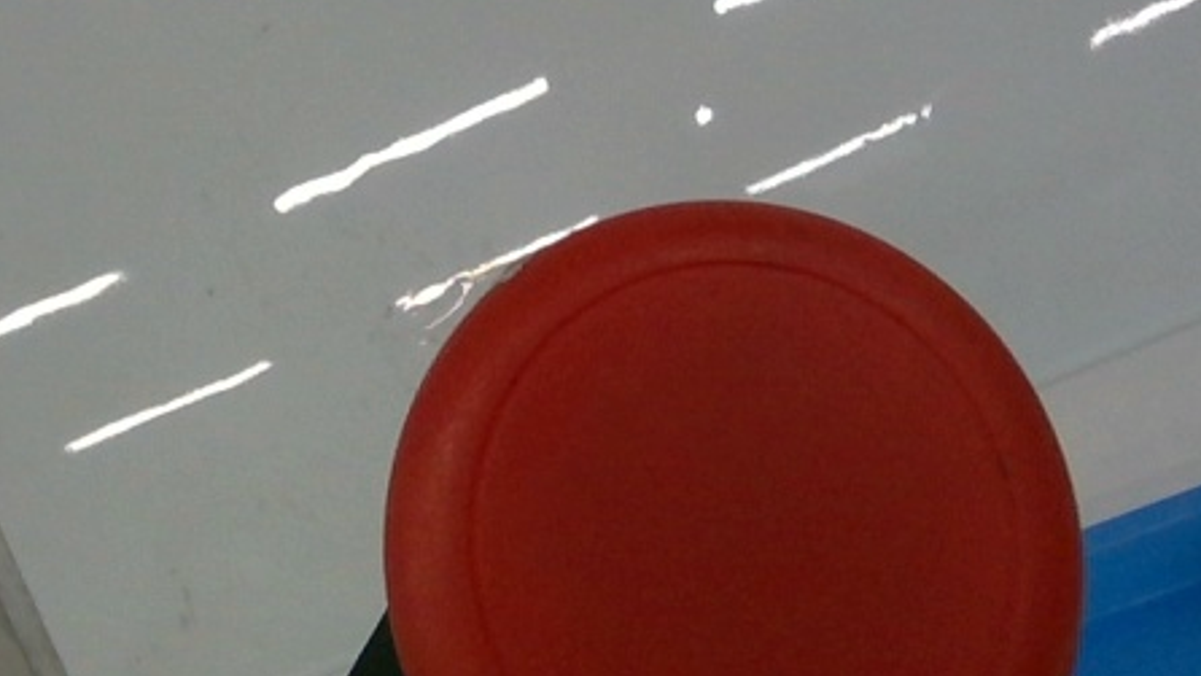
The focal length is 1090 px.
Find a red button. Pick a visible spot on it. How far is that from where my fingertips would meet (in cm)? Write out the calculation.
Where the fingertips would meet: pixel (648, 491), depth: about 10.0 cm
Red button: pixel (736, 537), depth: about 5.9 cm
Forward = object depth - fingertip depth = 5.9 - 10.0 = -4.1 cm
Right of the fingertips: about 0.1 cm
Down from the fingertips: about -0.7 cm
Total distance = sqrt(forward^2 + right^2 + down^2) = sqrt((-4.1)^2 + 0.1^2 + (-0.7)^2) = 4.2 cm
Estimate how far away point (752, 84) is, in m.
0.625
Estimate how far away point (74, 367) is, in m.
0.679
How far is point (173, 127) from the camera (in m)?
0.663
